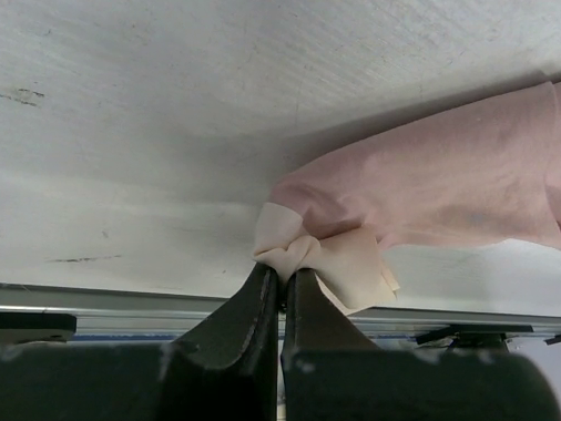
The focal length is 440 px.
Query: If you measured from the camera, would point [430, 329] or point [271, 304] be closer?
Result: point [271, 304]
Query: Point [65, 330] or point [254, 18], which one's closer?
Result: point [254, 18]
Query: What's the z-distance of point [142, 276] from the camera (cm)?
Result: 22.6cm
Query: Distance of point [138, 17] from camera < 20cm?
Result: yes
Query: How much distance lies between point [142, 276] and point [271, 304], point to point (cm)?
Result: 14.3cm
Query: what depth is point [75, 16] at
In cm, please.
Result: 9.1cm
